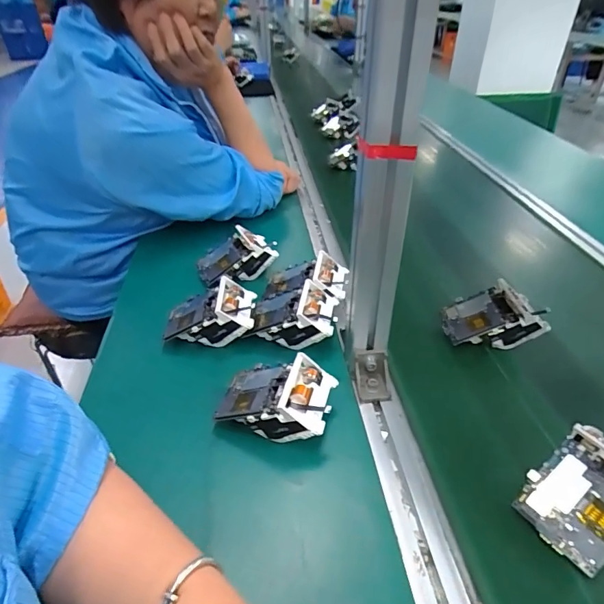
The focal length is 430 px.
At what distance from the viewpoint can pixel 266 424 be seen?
410 mm

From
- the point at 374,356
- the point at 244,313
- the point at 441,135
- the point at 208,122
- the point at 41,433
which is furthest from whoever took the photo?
the point at 441,135

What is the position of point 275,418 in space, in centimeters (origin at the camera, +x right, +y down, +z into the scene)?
(-2.5, 10.9, 40.2)

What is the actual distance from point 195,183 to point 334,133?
2.299ft

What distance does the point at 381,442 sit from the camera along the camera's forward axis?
440 millimetres

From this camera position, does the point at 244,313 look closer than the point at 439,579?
No

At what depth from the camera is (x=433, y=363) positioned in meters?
0.549

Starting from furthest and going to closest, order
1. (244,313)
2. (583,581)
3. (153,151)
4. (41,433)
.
(153,151) > (244,313) > (583,581) > (41,433)

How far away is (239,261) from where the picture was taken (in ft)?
2.062

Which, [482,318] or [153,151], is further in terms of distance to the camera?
[153,151]

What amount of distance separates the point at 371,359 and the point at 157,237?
48.5cm

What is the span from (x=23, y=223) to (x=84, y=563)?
2.202 feet

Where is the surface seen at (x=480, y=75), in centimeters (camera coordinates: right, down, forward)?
(88.5, -112.3, 212.9)

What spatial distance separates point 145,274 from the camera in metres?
0.720

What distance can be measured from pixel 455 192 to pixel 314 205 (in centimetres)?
43.1

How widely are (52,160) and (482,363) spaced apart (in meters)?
0.714

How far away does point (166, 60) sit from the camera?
704 millimetres

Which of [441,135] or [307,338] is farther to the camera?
[441,135]

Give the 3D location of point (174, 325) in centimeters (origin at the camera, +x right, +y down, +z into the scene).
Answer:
(-16.7, 3.1, 56.0)

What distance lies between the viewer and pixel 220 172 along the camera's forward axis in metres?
0.740

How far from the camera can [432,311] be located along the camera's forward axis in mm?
585

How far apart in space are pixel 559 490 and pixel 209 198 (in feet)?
2.086

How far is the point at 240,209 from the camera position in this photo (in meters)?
0.802
